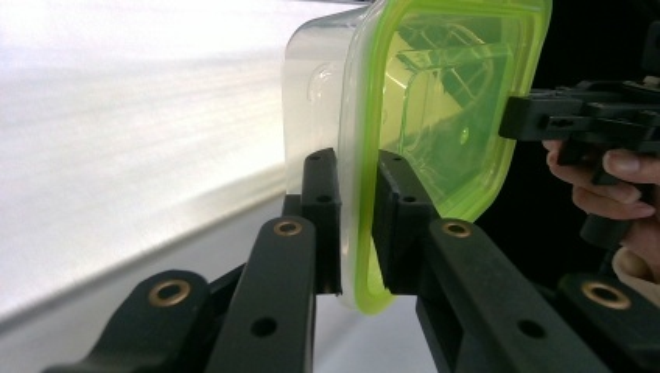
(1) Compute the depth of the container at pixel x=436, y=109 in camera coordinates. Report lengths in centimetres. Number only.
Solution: 18.8
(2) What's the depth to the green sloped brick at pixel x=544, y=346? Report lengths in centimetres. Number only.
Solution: Not in this picture
